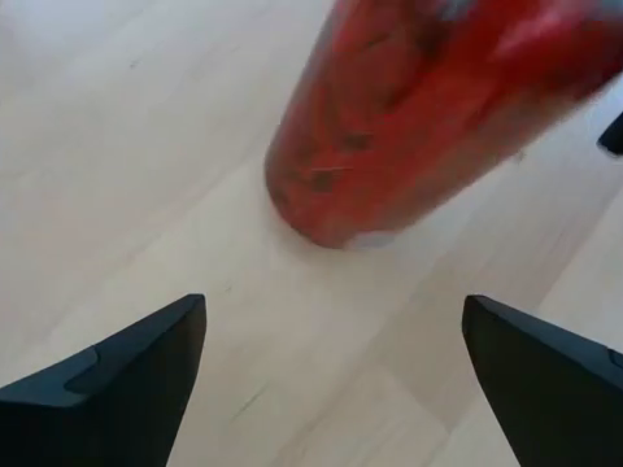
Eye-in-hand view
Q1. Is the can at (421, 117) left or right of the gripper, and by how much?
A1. Right: 0.019 meters.

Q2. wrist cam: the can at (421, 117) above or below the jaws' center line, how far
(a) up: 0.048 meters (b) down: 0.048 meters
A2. (a) up: 0.048 meters

